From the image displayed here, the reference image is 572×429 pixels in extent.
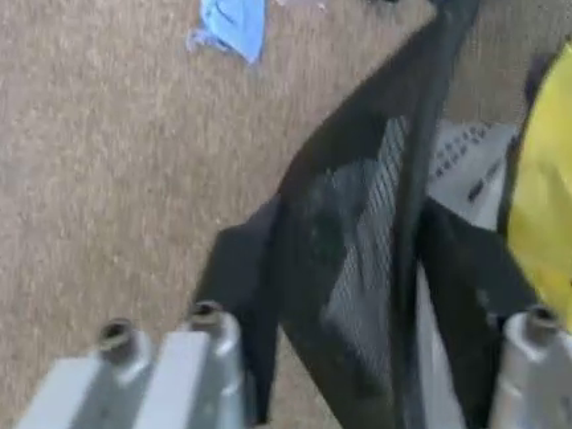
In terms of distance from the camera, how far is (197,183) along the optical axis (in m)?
0.36

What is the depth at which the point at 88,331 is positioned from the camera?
1.087 feet

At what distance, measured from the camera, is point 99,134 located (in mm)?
341

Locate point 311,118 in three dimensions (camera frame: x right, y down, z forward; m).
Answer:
(0.024, -0.063, 0.381)

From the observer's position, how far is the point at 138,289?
0.34 meters

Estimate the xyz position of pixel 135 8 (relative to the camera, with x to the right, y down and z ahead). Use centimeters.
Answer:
(-11.6, -12.0, 34.8)

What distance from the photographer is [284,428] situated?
37.1 centimetres

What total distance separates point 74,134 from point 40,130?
0.02 m

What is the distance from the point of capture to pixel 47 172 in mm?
330

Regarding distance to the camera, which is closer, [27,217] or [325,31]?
[27,217]

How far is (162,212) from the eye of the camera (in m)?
0.35

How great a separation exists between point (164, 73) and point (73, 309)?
15.1cm

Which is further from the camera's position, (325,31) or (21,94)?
(325,31)

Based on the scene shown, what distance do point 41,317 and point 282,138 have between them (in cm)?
21.0

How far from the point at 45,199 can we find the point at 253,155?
0.513 ft

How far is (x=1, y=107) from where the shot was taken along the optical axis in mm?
326

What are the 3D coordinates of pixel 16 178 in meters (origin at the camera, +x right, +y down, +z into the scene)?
(-0.192, -0.019, 0.325)

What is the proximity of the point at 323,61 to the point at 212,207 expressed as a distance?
0.450 feet

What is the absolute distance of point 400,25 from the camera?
0.40 metres

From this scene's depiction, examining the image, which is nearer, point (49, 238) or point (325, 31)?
point (49, 238)

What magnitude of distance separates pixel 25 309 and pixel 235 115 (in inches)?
7.41
